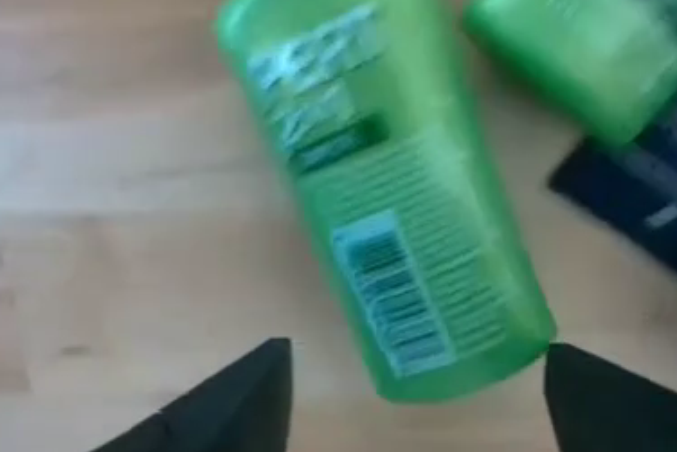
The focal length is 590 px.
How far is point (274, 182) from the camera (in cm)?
12.3
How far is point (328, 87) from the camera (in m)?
0.091
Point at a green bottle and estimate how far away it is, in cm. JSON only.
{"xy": [339, 40], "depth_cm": 8.9}
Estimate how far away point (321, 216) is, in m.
0.100
